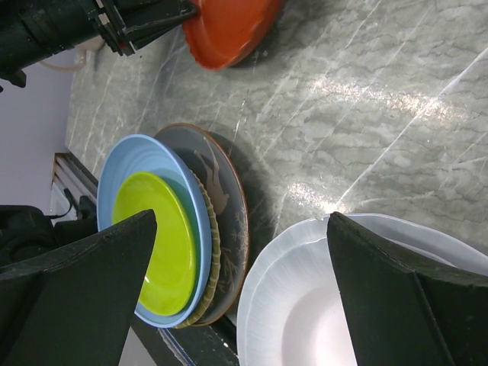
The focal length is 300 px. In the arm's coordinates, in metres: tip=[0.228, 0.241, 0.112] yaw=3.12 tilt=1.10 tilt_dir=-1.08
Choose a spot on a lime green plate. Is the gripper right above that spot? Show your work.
Lime green plate: pixel (168, 284)
Where the gripper would land: (338, 207)
Offset right in the picture ≈ -0.169 m
Offset up in the picture ≈ -0.086 m
Picture right, in the arm's axes = (cos(yaw), sin(yaw)) = (cos(3.12), sin(3.12)) = (-1.000, 0.022)
Picture up, in the arm's axes = (-sin(yaw), cos(yaw)) = (-0.022, -1.000)
Move = offset right · picture right + offset up · picture up = -0.169 · (-1.000, 0.022) + (-0.086) · (-0.022, -1.000) = (0.171, 0.082) m
Target = tip + move = (0.228, 0.241) + (0.171, 0.082) = (0.399, 0.323) m
Distance to move = √(0.171² + 0.082²) = 0.190 m
Lined up (within 0.02 m)? 0.190 ≥ 0.02, so no
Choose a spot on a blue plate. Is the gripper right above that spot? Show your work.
Blue plate: pixel (138, 152)
Where the gripper would land: (338, 207)
Offset right in the picture ≈ -0.206 m
Offset up in the picture ≈ 0.052 m
Picture right, in the arm's axes = (cos(yaw), sin(yaw)) = (cos(3.12), sin(3.12)) = (-1.000, 0.022)
Picture up, in the arm's axes = (-sin(yaw), cos(yaw)) = (-0.022, -1.000)
Move = offset right · picture right + offset up · picture up = -0.206 · (-1.000, 0.022) + 0.052 · (-0.022, -1.000) = (0.205, -0.057) m
Target = tip + move = (0.228, 0.241) + (0.205, -0.057) = (0.433, 0.184) m
Distance to move = √(0.205² + (-0.057)²) = 0.213 m
Lined up (within 0.02 m)? 0.213 ≥ 0.02, so no
